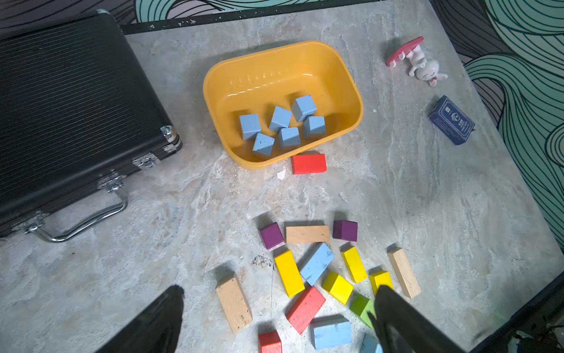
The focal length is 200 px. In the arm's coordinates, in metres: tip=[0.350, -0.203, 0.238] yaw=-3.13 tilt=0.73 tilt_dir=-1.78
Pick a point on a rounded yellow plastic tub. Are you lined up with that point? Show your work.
Rounded yellow plastic tub: pixel (290, 65)
Where the gripper would land if lowered straight down: (251, 250)
Error right in the image ~ 0.060 m
Error up in the image ~ 0.306 m
Image right, in the arm's axes = (cos(yaw), sin(yaw)) = (cos(-3.13), sin(-3.13)) = (-1.000, -0.012)
Image up, in the arm's axes = (-sin(yaw), cos(yaw)) = (0.012, -1.000)
Move = error right * image right + error up * image up = 0.060 * (-1.000, -0.012) + 0.306 * (0.012, -1.000) = (-0.056, -0.307) m
Goal = tip + move = (0.350, -0.203) + (-0.056, -0.307) = (0.294, -0.510) m
Length of the move = sqrt((-0.056)**2 + (-0.307)**2) = 0.312 m
Lined up (within 0.02 m)? 0.312 >= 0.02, so no
